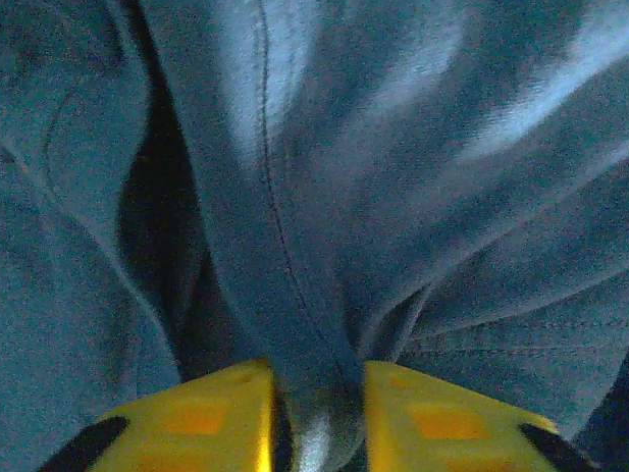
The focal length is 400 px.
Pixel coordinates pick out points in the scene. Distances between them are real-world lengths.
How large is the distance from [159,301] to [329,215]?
46 millimetres

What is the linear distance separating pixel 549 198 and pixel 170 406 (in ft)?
0.305

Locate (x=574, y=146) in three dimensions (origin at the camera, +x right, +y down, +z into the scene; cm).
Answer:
(6.1, -2.1, 9.2)

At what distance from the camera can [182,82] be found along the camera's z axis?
75mm

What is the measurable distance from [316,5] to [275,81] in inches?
0.61

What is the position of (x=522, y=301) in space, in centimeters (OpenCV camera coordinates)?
(5.5, 1.7, 10.4)

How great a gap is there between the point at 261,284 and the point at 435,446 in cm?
4.7

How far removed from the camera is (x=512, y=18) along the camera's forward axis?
0.077m

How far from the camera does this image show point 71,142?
0.284ft

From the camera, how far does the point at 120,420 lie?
6.4cm

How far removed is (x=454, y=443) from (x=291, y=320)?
42mm

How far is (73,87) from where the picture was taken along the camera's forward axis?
0.086 meters

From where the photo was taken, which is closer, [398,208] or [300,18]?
[300,18]

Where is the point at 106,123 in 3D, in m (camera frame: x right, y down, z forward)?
(-0.044, -0.024, 0.084)

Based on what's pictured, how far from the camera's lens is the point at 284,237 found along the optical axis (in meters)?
0.088

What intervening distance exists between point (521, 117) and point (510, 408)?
0.061 meters

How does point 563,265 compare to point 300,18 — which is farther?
point 563,265

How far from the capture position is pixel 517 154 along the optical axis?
9.2 cm

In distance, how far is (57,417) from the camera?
4.43 inches

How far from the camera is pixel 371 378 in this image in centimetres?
8.0
